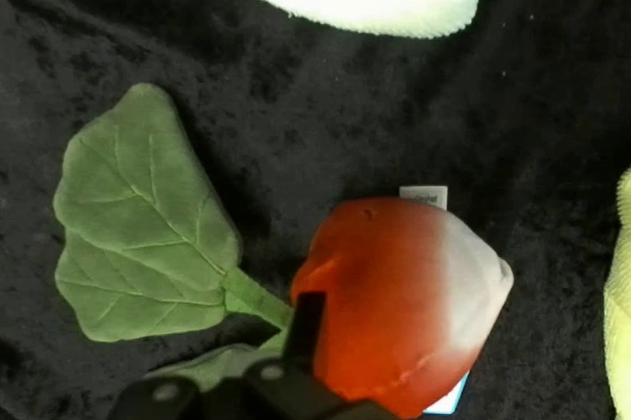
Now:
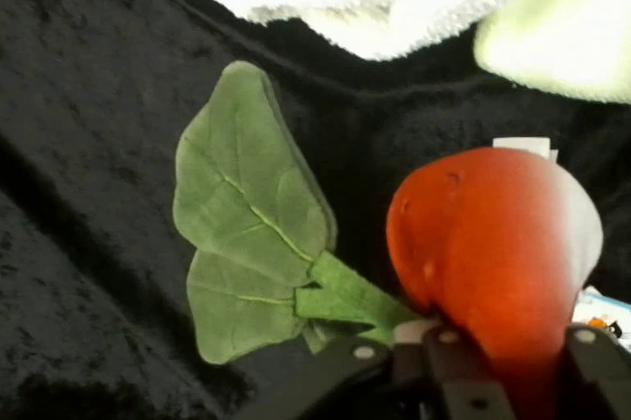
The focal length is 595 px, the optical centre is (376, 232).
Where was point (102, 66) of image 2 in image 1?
out of view
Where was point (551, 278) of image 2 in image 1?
moved
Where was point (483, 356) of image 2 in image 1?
on the gripper
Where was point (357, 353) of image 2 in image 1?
on the gripper
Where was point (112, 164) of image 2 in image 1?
out of view
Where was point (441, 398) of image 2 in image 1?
on the gripper
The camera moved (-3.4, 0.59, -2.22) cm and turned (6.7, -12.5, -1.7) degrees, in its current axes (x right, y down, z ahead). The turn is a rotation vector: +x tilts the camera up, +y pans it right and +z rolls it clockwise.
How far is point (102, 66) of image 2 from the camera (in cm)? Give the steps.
Same point in image 1: out of view, so can't triangulate
Estimated depth ≈ 28.6 cm
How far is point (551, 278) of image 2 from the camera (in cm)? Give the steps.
Same point in image 1: it moved, so can't triangulate
Estimated depth ≈ 13.0 cm
